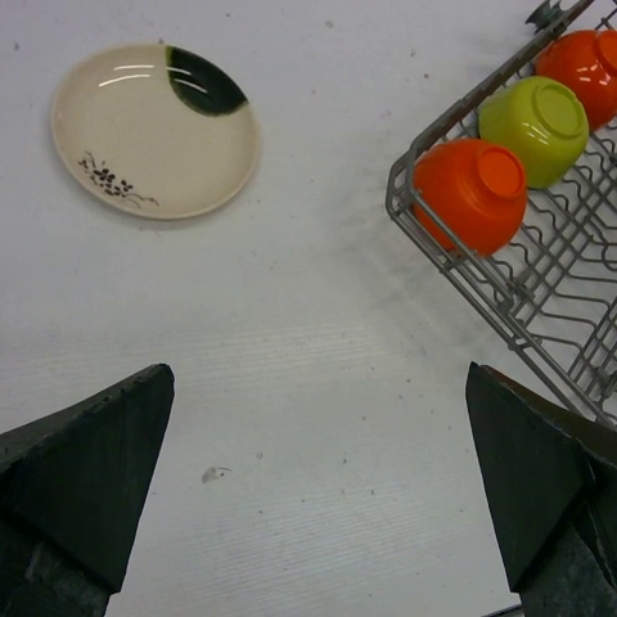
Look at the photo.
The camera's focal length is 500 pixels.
Which side edge of the image, right or left, would the cream-backed plate near column 156, row 131 reach first if pushed sideways along the shortest route out?
left
Turned upside down by a half turn, would the image show the orange bowl near column 469, row 180 in its left half?
yes
